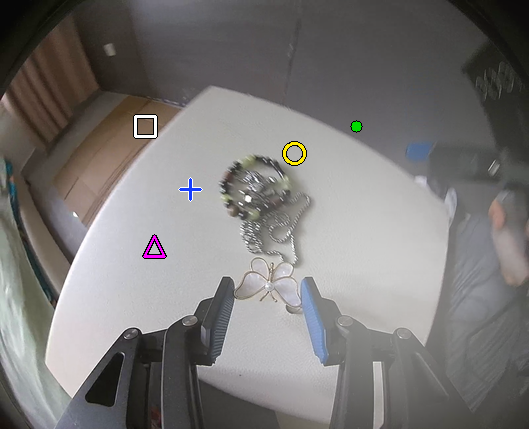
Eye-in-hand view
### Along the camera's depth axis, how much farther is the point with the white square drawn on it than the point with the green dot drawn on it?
8.7 inches

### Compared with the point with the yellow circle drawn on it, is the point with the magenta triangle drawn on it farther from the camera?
no

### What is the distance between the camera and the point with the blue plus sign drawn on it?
6.8 inches

